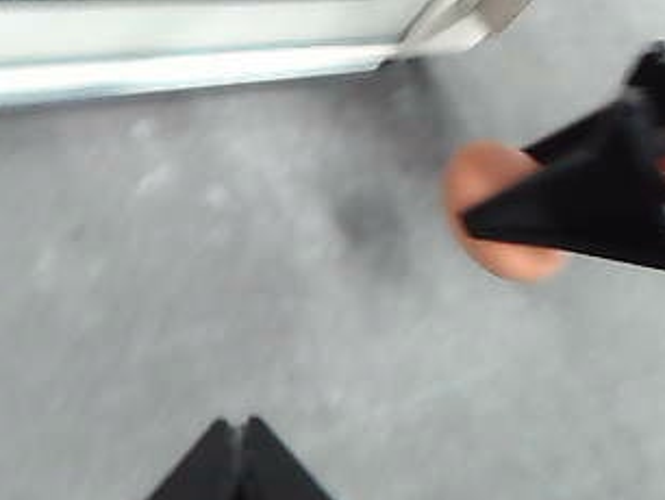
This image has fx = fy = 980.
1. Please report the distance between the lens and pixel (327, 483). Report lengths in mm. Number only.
391
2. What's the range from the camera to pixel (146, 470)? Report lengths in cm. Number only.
35.4
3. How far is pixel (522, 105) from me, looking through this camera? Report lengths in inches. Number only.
24.1
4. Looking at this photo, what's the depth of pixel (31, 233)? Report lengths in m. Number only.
0.379
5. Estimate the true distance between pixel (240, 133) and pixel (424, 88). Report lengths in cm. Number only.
14.4
